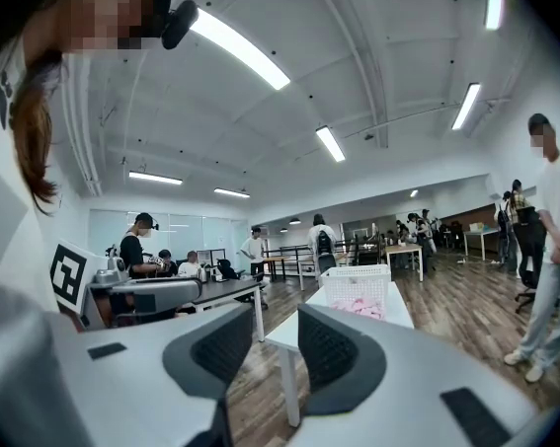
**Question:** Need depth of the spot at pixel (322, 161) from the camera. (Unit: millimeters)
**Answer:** Maybe 4594 millimeters.

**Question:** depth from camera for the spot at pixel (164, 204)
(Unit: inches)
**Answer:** I'd say 151.5 inches.

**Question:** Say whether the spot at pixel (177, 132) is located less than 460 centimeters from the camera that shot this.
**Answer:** Yes

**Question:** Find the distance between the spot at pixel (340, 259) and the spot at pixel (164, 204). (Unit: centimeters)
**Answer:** ~513.8 centimeters

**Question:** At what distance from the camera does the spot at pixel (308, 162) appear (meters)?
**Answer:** I'd estimate 4.673 meters.

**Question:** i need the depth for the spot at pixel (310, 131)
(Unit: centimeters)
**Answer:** 331.6 centimeters.

